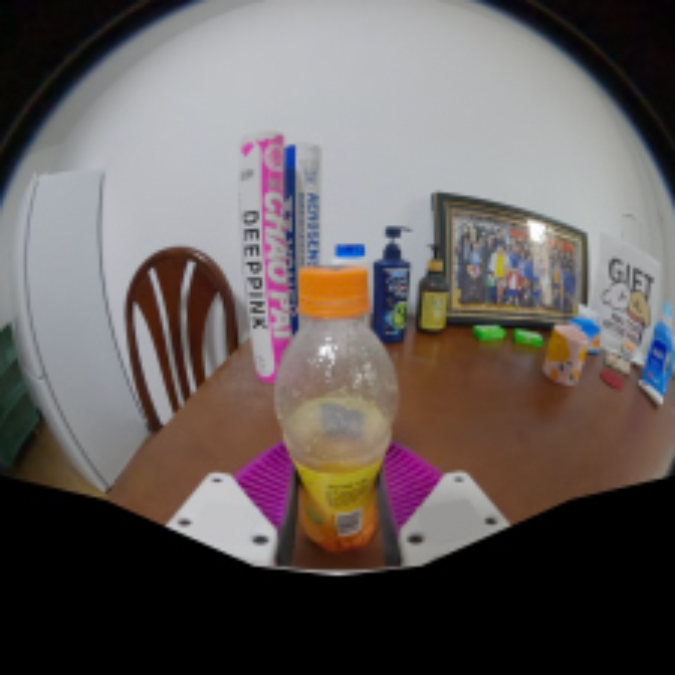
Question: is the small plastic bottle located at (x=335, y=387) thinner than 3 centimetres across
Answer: No.

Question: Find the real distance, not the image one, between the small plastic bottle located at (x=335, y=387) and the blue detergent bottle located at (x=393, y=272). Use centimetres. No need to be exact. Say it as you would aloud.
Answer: Forty-four centimetres.

